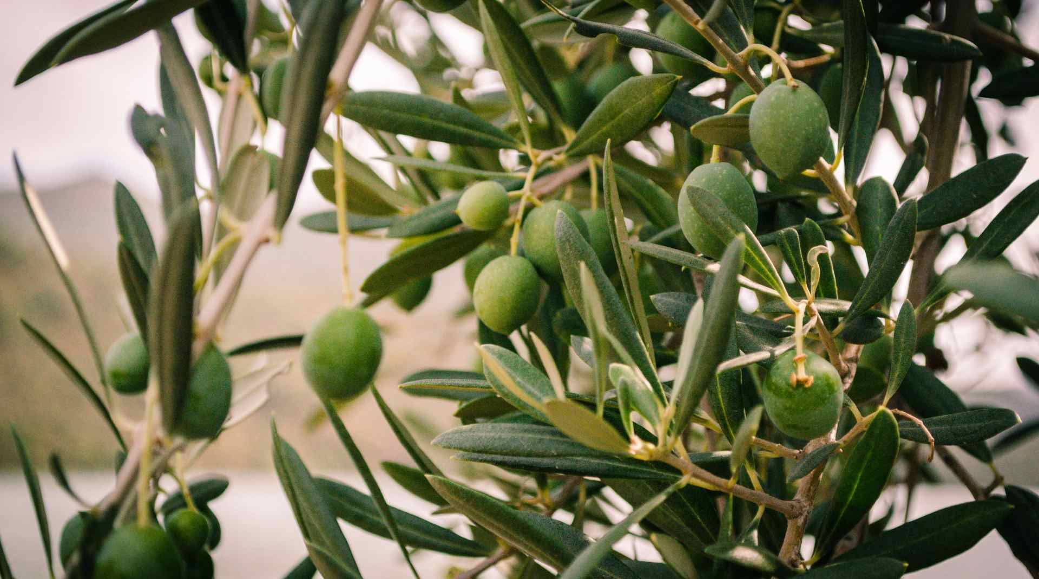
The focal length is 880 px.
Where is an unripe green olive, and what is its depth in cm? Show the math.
Position in the image: (789, 128)
Edges: (784, 79), (792, 175)
Size in the image = √((792 − 784)² + (175 − 79)²) = 96 px
Physical size ≈ 2.4 cm
Depth = focal length × physical size / size in the image = 880 × 2.4 / 96 = 22.0 cm
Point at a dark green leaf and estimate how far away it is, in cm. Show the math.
Position in the image: (172, 312)
Edges: (166, 431), (185, 204)
Size in the image = √((185 − 166)² + (431 − 204)²) = 228 px
Physical size ≈ 4.7 cm
Depth = focal length × physical size / size in the image = 880 × 4.7 / 228 = 18.1 cm
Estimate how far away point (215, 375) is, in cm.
21.0
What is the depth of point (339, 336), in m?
0.23
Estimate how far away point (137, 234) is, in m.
0.24
